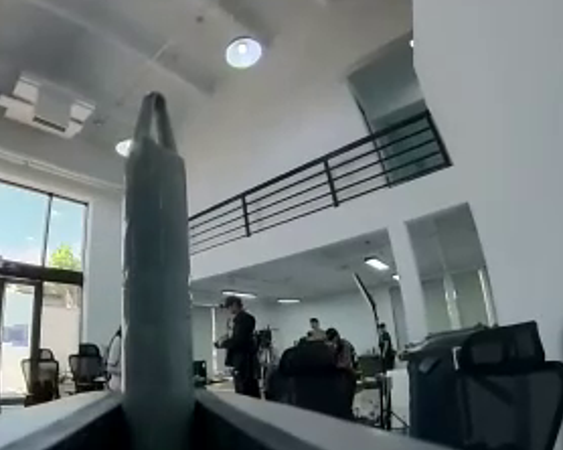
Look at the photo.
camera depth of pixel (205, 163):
22 feet
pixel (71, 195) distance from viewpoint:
20 feet
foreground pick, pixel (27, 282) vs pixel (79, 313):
pixel (27, 282)
